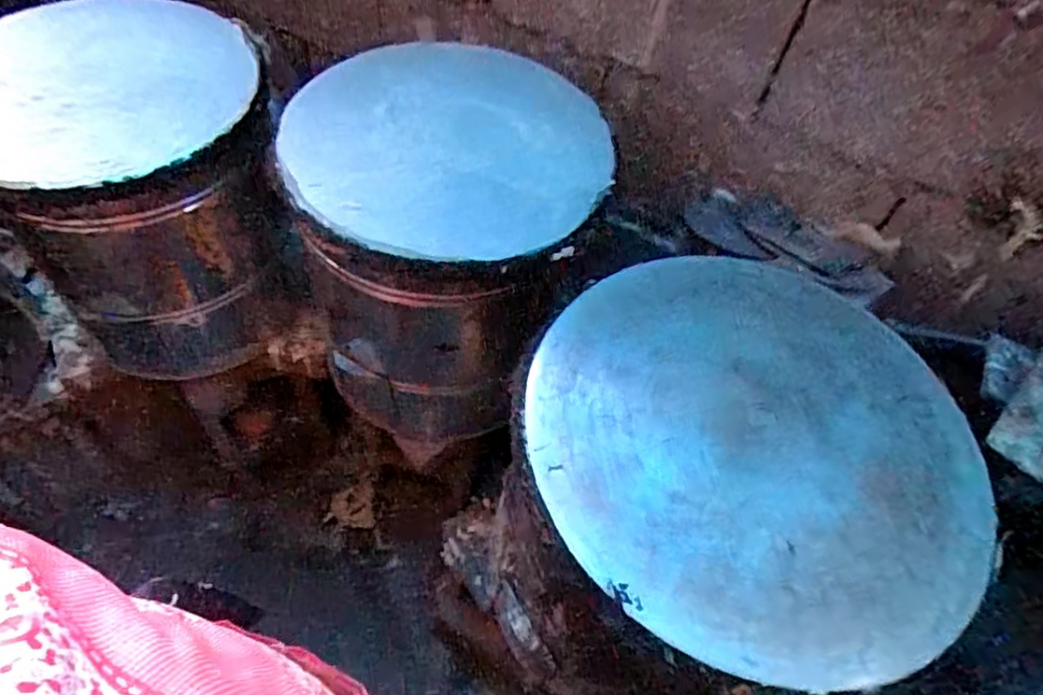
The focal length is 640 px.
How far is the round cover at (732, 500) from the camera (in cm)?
52.9
